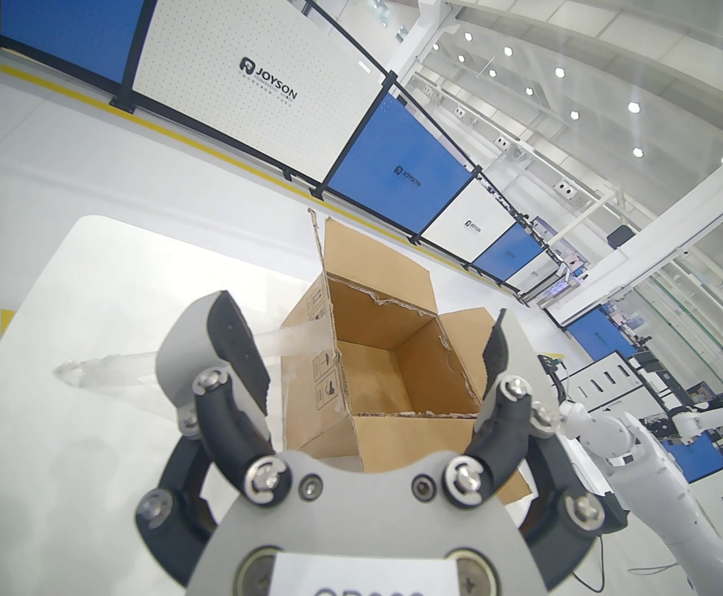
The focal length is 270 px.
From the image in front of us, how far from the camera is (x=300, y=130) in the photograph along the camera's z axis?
6.947ft

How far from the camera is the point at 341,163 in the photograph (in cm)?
244.1

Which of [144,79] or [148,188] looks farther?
[144,79]

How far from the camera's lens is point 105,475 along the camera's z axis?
255 mm

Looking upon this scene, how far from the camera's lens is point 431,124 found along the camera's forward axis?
2.47 meters

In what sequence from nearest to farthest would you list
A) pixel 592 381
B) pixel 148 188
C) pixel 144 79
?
pixel 148 188
pixel 144 79
pixel 592 381

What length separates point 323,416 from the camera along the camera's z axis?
328 mm

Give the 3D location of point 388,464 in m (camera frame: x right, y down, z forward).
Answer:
(0.024, 0.178, 0.284)

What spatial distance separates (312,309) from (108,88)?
236.0 centimetres

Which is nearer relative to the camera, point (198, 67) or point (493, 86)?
point (198, 67)

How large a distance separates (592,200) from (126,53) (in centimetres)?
705.9

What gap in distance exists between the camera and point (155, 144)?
1.61m

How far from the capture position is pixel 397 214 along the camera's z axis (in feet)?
10.15

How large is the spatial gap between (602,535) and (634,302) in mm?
5245

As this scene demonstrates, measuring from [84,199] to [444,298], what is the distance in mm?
2821

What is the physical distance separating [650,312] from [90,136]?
8033 mm

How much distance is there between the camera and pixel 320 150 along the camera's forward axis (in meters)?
2.29

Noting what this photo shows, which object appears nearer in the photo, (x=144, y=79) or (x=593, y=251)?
(x=144, y=79)

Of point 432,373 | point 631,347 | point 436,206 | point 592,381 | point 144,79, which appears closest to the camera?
point 432,373

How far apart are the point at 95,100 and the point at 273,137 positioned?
1.11m

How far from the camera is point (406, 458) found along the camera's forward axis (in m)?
0.31

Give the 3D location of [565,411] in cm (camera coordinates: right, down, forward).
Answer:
(41.8, 23.9, 54.9)

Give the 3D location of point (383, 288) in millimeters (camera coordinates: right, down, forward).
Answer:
(34, -20, 524)
